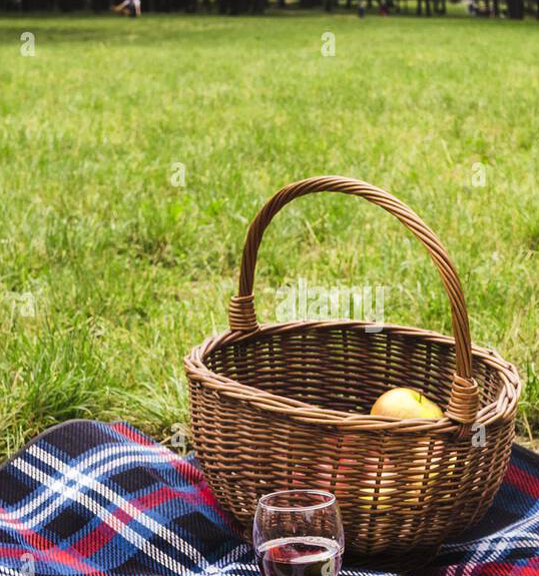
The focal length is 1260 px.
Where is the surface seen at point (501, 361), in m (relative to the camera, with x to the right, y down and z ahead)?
(0.68, 0.22, 3.67)

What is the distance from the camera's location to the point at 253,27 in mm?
36271

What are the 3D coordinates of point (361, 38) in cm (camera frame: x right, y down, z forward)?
(206, -557, 2841)

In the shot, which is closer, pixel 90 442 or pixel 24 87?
pixel 90 442

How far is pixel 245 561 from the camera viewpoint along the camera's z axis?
3.45 meters

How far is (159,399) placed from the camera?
14.3ft

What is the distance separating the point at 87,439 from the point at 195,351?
0.48m

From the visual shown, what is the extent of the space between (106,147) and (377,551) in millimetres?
6261

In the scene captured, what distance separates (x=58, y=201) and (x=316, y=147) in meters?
2.45

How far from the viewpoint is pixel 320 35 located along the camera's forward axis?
30357 millimetres

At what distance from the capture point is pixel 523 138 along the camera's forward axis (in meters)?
9.68

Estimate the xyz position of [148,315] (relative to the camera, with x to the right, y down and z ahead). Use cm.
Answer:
(-51, 12, 541)

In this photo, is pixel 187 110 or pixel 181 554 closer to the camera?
pixel 181 554

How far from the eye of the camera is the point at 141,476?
3.74 m

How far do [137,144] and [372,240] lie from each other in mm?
3328

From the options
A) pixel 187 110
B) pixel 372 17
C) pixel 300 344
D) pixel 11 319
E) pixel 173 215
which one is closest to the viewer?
pixel 300 344

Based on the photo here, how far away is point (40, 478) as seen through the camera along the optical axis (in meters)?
3.72

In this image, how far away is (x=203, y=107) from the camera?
38.6 ft

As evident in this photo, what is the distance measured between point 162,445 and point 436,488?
120 centimetres

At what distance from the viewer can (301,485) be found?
10.7ft

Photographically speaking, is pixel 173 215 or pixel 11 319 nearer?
pixel 11 319

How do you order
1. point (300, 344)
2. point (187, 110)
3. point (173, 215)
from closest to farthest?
point (300, 344) → point (173, 215) → point (187, 110)

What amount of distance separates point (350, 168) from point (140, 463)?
4868 mm
